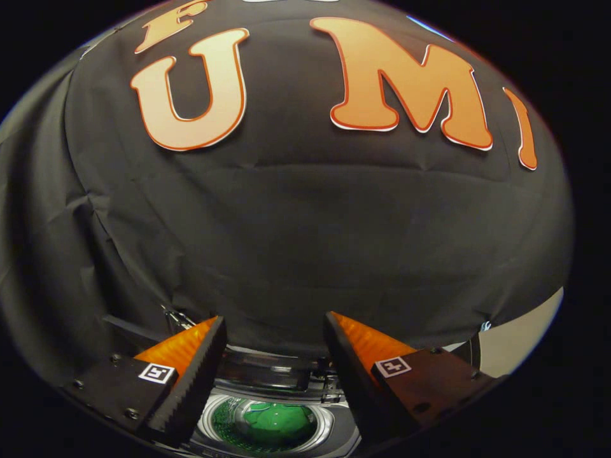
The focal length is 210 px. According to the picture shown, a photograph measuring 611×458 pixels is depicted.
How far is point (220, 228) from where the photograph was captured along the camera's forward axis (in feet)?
1.66

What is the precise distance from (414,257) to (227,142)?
0.54 meters

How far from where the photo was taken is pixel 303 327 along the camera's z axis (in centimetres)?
73.0

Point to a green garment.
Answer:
(273, 420)

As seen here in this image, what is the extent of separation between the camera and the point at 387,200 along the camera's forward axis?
406 mm

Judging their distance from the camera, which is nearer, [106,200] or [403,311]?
[106,200]

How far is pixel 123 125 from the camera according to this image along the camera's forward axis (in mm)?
314

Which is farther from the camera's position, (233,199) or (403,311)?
(403,311)

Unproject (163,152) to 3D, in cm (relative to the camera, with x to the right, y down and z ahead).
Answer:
(-34.0, -22.3, 38.4)

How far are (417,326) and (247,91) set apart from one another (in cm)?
102.2

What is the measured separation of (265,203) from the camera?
0.45 m

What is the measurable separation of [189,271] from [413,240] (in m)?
0.72

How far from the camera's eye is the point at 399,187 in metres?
0.39

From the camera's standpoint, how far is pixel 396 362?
67 millimetres

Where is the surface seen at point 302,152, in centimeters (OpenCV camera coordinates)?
(-0.1, -16.6, 36.6)

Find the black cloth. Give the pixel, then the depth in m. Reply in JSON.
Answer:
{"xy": [268, 241], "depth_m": 0.508}

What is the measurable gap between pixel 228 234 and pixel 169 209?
0.658 ft

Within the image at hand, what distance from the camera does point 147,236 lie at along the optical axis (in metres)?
0.53

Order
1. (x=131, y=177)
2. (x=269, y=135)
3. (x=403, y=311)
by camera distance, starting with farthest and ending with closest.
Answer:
(x=403, y=311) > (x=131, y=177) > (x=269, y=135)

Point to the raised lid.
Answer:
(268,369)
